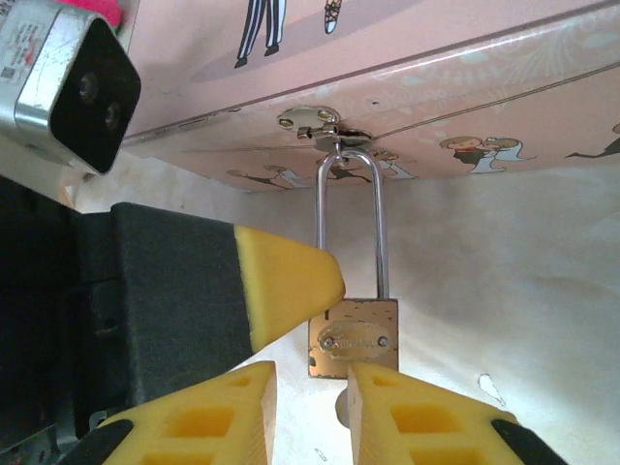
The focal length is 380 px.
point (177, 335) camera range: 3.9 inches
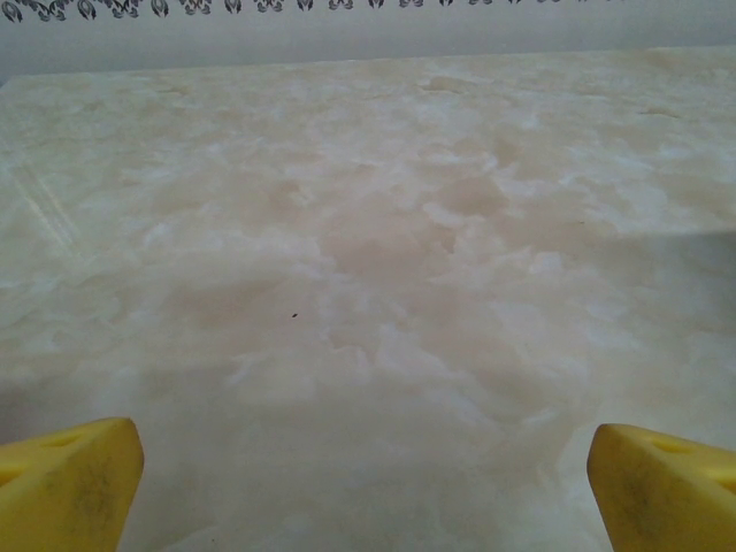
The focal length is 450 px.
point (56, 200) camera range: 10.4 inches
